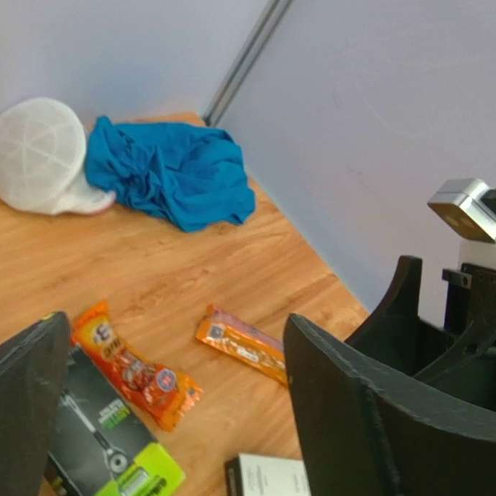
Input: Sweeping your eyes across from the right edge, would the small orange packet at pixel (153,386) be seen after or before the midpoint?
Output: after
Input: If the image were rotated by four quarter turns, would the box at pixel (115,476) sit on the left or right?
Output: left
